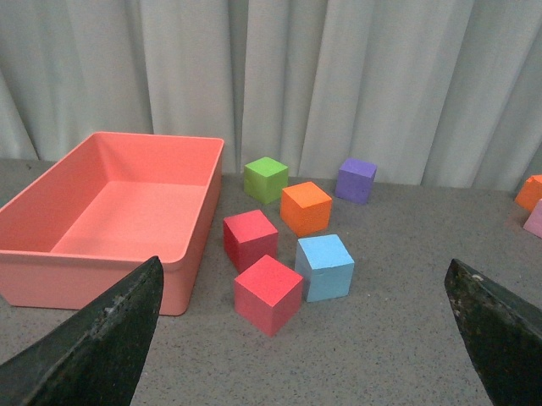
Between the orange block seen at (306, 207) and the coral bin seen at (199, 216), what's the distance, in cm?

18

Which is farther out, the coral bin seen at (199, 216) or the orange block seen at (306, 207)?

orange block

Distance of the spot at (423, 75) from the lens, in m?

0.60

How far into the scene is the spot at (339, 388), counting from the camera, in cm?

35

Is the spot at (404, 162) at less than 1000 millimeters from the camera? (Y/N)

Y

